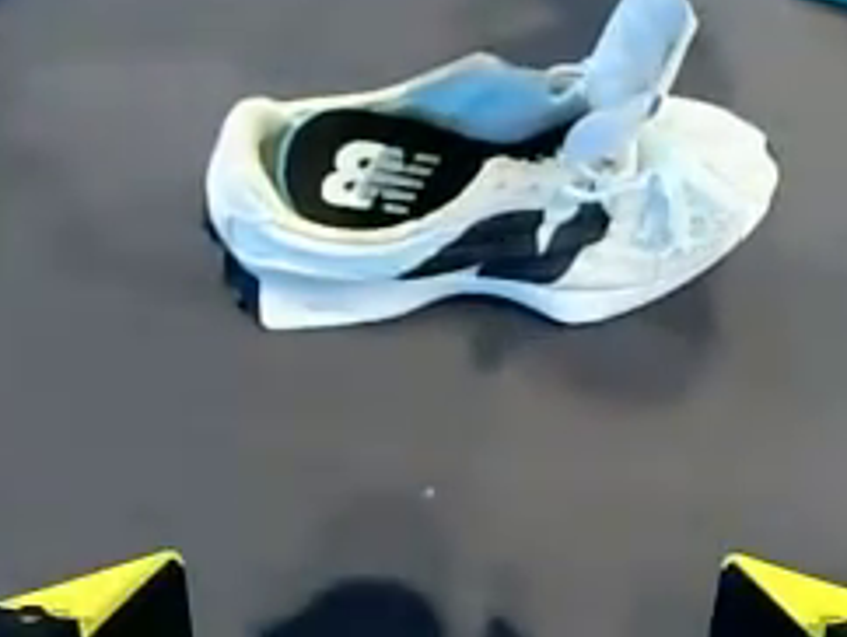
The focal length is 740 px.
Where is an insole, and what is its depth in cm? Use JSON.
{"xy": [355, 173], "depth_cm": 31.6}
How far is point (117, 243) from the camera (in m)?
0.377
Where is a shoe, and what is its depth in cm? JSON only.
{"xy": [565, 190], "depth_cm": 31.5}
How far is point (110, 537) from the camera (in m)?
0.328
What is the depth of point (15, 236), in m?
0.373
